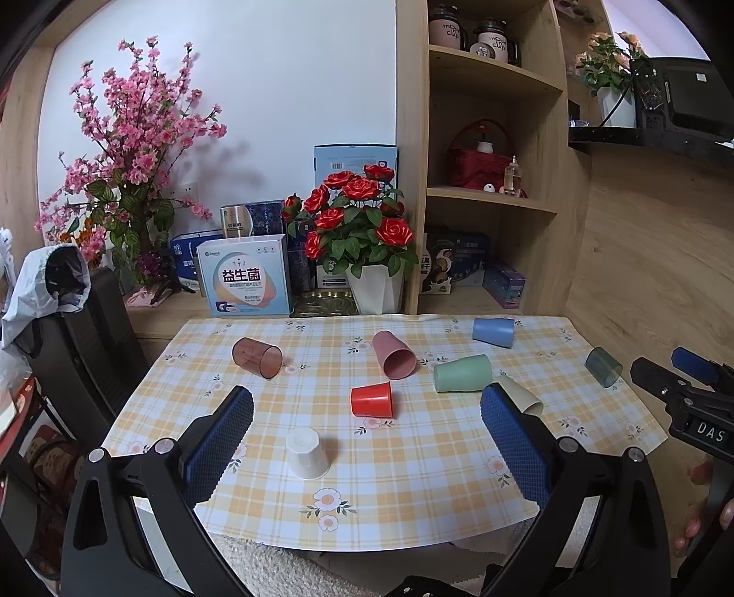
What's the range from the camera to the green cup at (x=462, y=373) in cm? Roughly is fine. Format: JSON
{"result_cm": 50}
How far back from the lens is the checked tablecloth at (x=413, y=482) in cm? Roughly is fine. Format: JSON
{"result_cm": 35}
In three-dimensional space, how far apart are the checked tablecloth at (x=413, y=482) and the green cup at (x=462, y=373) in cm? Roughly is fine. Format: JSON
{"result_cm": 23}
